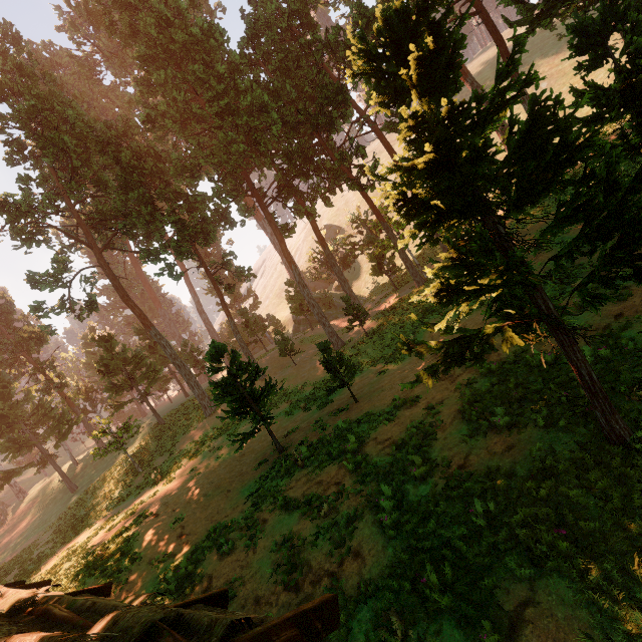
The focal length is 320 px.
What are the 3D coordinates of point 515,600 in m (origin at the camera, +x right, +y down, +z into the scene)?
(3.13, 4.51, 5.18)

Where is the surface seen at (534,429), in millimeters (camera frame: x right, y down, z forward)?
(5001, 2554, 7531)

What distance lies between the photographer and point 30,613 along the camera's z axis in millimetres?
4973

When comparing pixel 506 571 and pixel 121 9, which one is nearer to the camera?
pixel 506 571

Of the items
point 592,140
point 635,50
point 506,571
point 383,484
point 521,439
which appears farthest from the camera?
point 635,50

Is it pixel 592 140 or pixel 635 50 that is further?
pixel 635 50

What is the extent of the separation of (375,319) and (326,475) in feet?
56.5

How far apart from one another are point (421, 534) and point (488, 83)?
237ft

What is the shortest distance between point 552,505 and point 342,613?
4.67 meters

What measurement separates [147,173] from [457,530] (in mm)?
29117

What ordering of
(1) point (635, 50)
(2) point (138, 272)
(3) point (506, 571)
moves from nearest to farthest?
(3) point (506, 571), (1) point (635, 50), (2) point (138, 272)

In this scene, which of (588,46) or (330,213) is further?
(330,213)

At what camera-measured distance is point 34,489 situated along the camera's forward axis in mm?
40656

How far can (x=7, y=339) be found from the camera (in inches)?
1379

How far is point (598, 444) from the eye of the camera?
6301mm

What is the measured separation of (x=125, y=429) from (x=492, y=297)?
1087 inches

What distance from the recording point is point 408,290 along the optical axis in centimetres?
2894

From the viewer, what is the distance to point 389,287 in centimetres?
3622

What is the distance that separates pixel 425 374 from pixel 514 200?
3.64 meters

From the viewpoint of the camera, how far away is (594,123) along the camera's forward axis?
12031 mm

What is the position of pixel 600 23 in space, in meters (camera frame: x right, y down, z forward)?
(9.17, -9.76, 10.53)

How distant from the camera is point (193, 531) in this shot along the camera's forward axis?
1285 centimetres

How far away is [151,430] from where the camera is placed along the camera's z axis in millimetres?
33531
